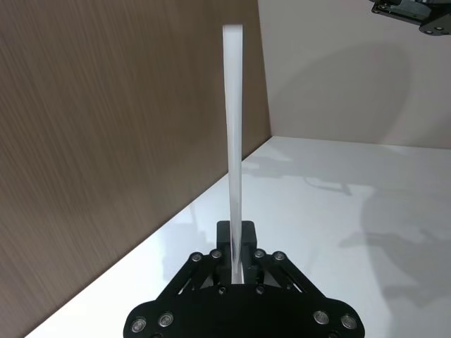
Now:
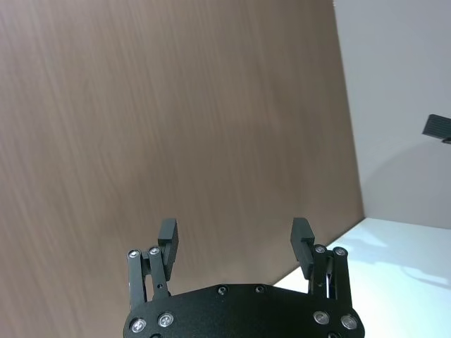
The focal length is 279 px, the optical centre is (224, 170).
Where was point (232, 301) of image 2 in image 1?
on the gripper
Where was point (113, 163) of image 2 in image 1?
out of view
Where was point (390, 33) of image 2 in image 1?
out of view
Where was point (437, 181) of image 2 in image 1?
[338, 95]
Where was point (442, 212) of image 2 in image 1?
[339, 125]
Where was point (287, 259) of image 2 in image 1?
[195, 181]
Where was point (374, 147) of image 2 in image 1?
[283, 60]
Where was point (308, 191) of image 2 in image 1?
[215, 107]
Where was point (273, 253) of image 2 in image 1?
[180, 176]
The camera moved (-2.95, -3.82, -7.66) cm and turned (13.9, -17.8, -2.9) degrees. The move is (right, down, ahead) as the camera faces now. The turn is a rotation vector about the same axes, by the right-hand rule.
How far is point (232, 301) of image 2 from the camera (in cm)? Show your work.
Match in image 1: it moves with the camera, so can't triangulate
Depth by eye: about 13.3 cm
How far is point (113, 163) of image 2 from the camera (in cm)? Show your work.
Match in image 1: out of view, so can't triangulate
Depth by eye: about 41.0 cm
